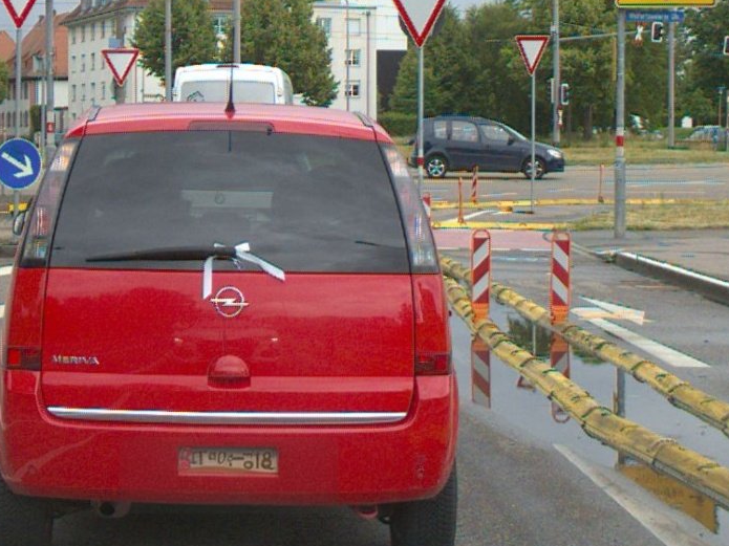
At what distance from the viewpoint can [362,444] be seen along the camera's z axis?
5634 mm

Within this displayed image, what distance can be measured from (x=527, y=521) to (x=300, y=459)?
1.56m

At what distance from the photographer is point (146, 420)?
5586 mm

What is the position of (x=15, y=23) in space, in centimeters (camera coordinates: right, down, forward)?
(-417, -283, 1989)

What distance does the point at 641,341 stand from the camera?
13.2 meters

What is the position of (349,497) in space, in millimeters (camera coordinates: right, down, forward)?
(-53, 696, 5616)

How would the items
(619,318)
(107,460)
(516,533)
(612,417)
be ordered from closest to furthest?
1. (107,460)
2. (516,533)
3. (612,417)
4. (619,318)

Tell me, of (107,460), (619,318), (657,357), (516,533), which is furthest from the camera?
(619,318)

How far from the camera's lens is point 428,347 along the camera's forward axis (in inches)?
225

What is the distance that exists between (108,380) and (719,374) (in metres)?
6.73

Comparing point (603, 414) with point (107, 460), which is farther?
point (603, 414)

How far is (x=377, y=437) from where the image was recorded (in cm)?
564

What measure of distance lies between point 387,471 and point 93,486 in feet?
3.18

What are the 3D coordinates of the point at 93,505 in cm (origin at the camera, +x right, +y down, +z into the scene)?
(-89, 72, 555)

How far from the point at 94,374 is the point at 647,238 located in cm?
2000

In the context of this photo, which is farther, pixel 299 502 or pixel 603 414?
pixel 603 414

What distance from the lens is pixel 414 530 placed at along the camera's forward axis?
5916 millimetres

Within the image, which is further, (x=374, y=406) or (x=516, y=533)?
(x=516, y=533)

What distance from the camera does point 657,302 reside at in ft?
53.3

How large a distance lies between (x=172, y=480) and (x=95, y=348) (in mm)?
485

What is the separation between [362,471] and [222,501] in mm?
467

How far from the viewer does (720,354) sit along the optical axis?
12376 mm

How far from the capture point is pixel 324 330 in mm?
5620
